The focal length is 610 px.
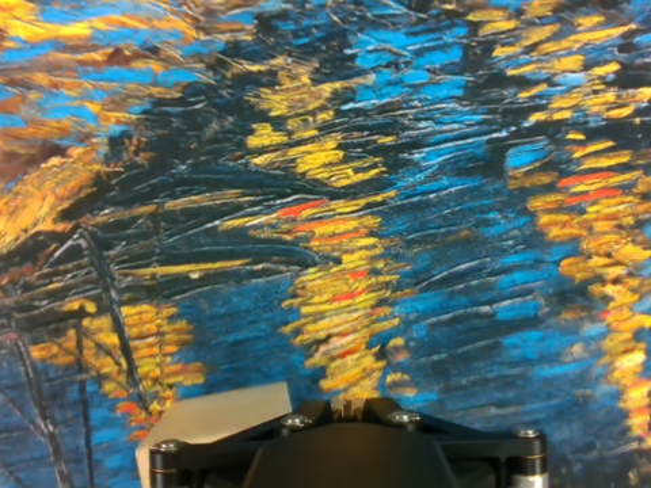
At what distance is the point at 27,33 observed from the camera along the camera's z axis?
31.2cm

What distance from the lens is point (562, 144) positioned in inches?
12.14

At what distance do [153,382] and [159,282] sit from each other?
2.10 inches

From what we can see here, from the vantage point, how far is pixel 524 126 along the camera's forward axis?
0.309 meters

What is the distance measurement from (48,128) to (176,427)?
0.162 meters

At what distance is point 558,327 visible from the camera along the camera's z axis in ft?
1.038

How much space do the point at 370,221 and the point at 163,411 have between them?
0.486 ft

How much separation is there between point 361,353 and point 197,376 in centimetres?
8.7

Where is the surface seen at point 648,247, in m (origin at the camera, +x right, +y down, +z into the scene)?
(0.167, 0.002, 0.310)

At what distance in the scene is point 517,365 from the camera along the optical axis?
31.9cm

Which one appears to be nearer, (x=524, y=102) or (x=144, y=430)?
(x=524, y=102)

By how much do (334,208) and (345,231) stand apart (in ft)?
0.043

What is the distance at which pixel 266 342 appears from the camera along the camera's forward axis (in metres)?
0.322

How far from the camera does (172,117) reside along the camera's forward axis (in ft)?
1.029

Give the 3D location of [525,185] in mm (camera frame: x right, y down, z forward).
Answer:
(103, -30, 311)

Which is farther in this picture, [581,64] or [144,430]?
[144,430]

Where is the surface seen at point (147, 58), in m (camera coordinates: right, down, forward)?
(-0.088, -0.092, 0.311)

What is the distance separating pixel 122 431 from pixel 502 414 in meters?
0.201

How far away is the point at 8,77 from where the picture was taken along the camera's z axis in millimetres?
314

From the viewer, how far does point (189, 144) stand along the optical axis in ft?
1.032
